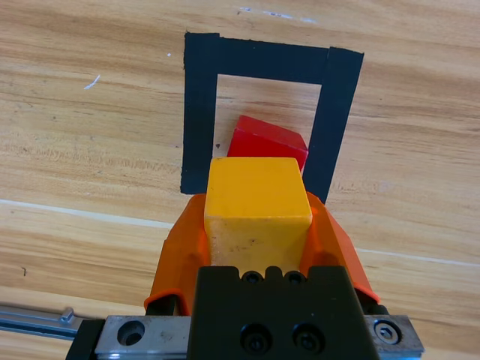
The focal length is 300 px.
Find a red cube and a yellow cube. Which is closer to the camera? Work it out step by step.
Red cube: pixel (268, 139), depth ≈ 14.9 cm
Yellow cube: pixel (256, 205), depth ≈ 11.8 cm
Depths: 11.8 < 14.9
Answer: yellow cube
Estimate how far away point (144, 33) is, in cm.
17.0
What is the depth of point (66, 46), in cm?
17.6
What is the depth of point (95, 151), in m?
0.203
